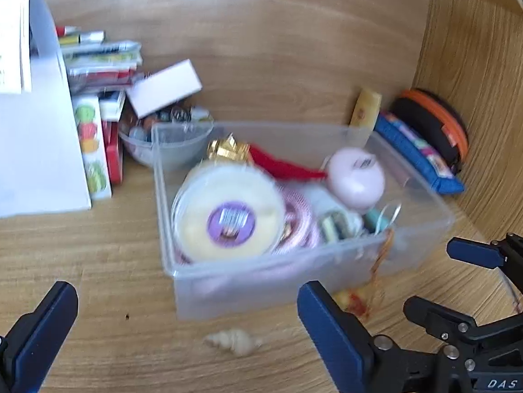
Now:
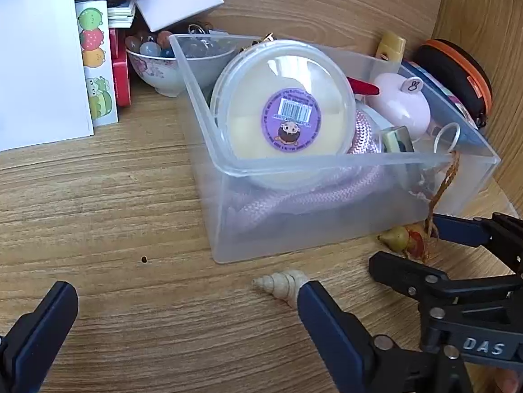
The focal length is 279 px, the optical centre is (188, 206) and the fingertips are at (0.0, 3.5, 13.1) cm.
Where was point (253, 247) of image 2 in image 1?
[209, 309]
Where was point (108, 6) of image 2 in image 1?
[99, 100]
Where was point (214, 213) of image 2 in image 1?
[175, 287]
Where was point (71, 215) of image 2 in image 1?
[73, 278]
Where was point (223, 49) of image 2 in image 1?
[200, 132]
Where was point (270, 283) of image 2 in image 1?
[216, 339]
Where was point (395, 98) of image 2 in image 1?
[349, 175]
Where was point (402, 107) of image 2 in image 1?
[355, 183]
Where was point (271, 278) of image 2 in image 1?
[218, 335]
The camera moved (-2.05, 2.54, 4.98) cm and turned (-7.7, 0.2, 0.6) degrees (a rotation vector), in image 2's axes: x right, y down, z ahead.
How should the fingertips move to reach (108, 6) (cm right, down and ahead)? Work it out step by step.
Same point in image 1: (99, 100)
Lens distortion: too large to triangulate
Depth ~ 16.5 cm
Right of the camera ~ -6.1 cm
Down from the camera ~ -15.3 cm
Offset = (right, down, depth) - fingertips = (-6.1, -15.3, 16.5) - (0.0, 3.5, 13.1) = (-6.1, -18.8, 3.4) cm
Would the fingertips close on that exact spot? no
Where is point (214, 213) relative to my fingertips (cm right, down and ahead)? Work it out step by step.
Same point in image 1: (175, 287)
Lens distortion: small
Corrected for the turn = (175, 287) rotated by (7.7, -0.2, -0.6) degrees = (175, 248)
Shift in x = 175 - 214 = -39 px
Pixels from centre = 175 - 188 = -13 px
Depth = (focal length * move right - pixels from centre * move ahead) / shift = (279 * (-2.05) - (-13) * 4.98) / (-39) = (-571.95 - (-64.74)) / (-39) = -507.21 / (-39) = 13.0 cm
Right of the camera = (x - centre x) * depth / focal length = (214 - 188) * 13.0 / 279 = 1.2 cm
Down from the camera = (y - centre y) * depth / focal length = (213 - 206) * 13.0 / 279 = 0.3 cm
Offset = (right, down, depth) - fingertips = (1.2, 0.3, 13.0) - (0.0, 3.5, 13.1) = (1.2, -3.2, -0.1) cm
Would the fingertips close on that exact spot? no
